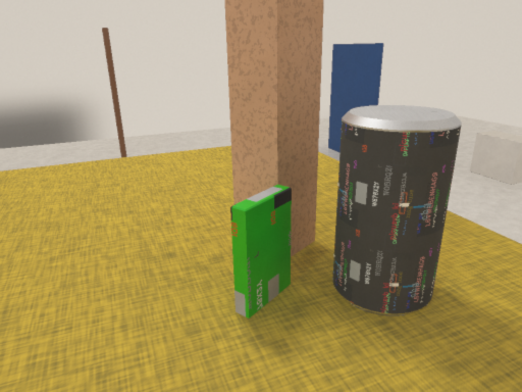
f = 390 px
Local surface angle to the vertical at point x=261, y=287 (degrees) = 0
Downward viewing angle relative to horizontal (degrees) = 21
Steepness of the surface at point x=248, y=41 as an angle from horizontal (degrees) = 90
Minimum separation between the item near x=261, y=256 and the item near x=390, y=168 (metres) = 0.030
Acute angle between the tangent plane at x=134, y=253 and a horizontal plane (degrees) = 0
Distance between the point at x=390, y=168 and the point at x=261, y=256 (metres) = 0.092
